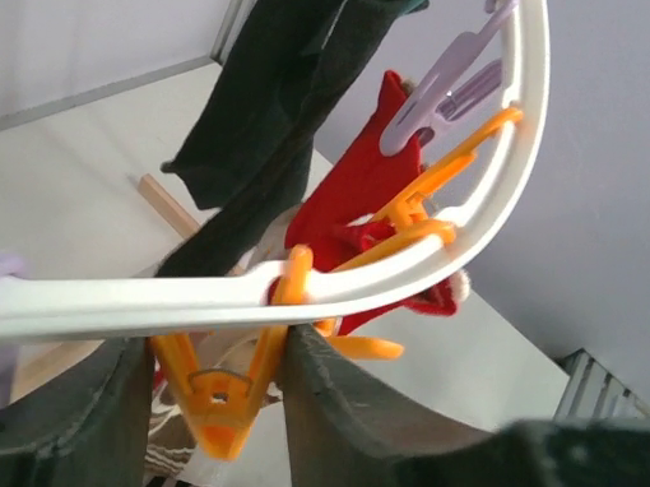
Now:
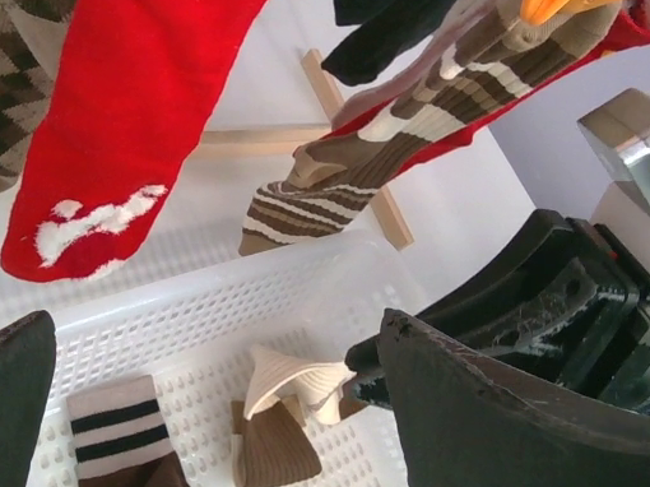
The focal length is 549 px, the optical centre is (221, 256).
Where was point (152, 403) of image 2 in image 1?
out of view
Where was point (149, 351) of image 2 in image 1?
out of view
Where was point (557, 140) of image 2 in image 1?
hidden
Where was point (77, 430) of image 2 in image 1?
out of view
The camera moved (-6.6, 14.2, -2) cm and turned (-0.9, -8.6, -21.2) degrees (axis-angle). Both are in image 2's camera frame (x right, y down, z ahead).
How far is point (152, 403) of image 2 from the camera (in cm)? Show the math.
Same point in image 1: out of view, so can't triangulate
Estimated depth ≈ 40.9 cm
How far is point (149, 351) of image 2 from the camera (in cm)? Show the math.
Same point in image 1: out of view, so can't triangulate
Estimated depth ≈ 40.0 cm
